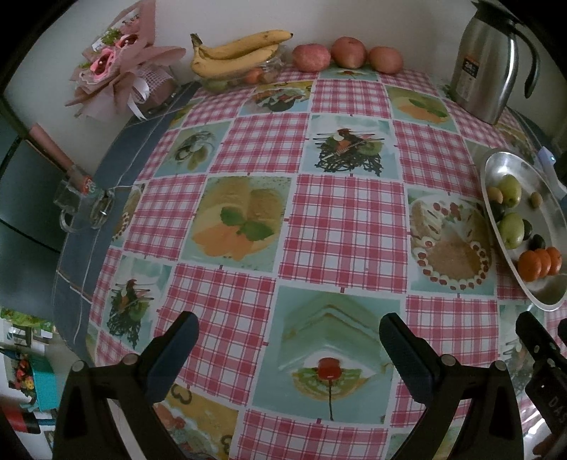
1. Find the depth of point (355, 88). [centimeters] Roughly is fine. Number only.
29
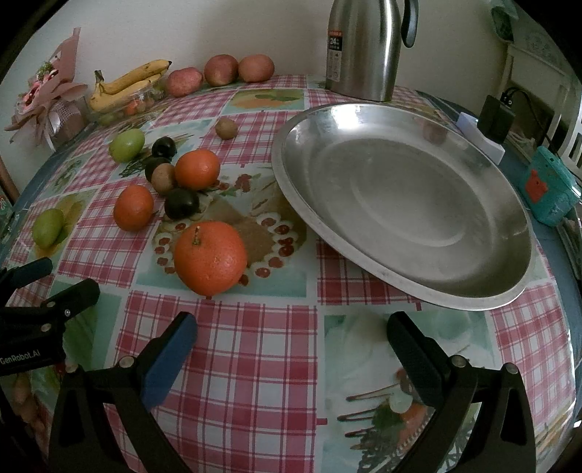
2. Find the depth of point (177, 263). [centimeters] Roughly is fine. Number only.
10
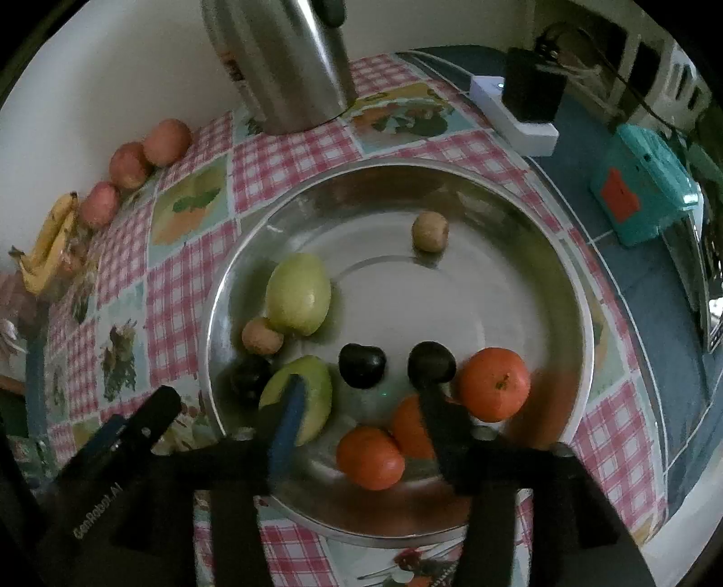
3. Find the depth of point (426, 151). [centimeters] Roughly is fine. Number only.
20
